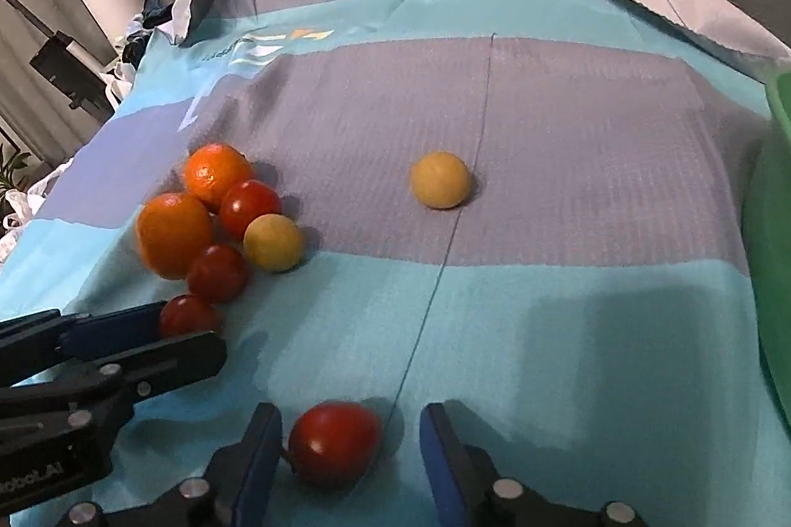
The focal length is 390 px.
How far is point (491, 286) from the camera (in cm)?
14.0
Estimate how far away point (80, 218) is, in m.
0.284
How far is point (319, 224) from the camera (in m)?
0.187
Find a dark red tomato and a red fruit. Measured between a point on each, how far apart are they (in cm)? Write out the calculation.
Dark red tomato: at (337, 439), depth ≈ 11.0 cm
Red fruit: at (217, 275), depth ≈ 16.8 cm
Difference in the image plane ≈ 7.9 cm
Depth difference = 16.8 - 11.0 = 5.8 cm
Distance = sqrt(difference in the image plane^2 + depth difference^2) = sqrt(7.9^2 + 5.8^2) = 9.8 cm
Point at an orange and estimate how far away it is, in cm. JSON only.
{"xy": [174, 223], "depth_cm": 17.1}
